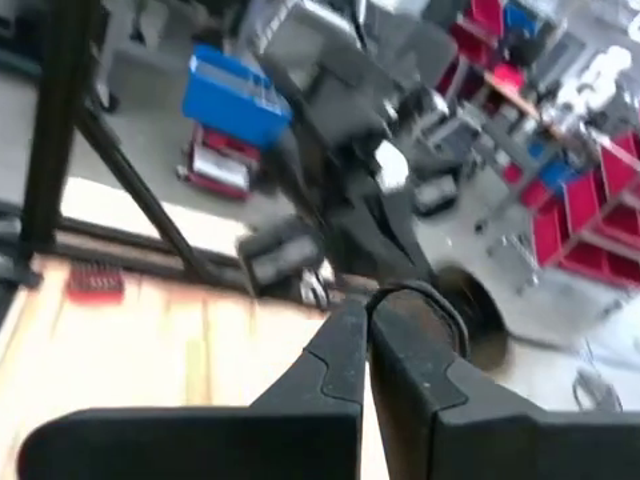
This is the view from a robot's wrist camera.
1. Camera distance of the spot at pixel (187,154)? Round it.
Estimated at 224 cm.
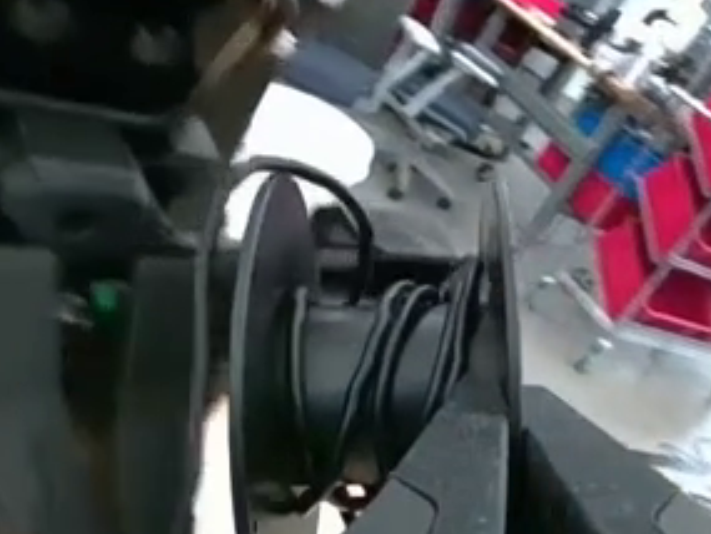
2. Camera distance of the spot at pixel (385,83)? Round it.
Estimated at 329 cm.
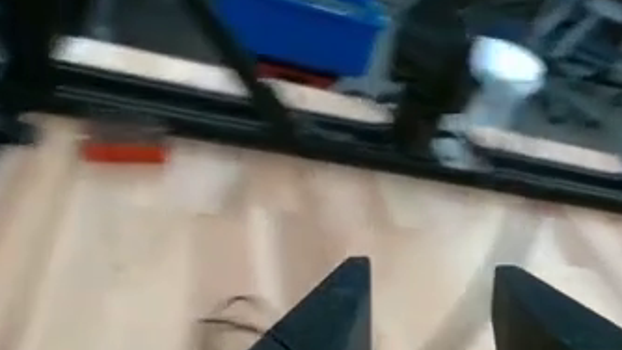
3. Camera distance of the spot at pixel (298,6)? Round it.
Estimated at 192 cm.
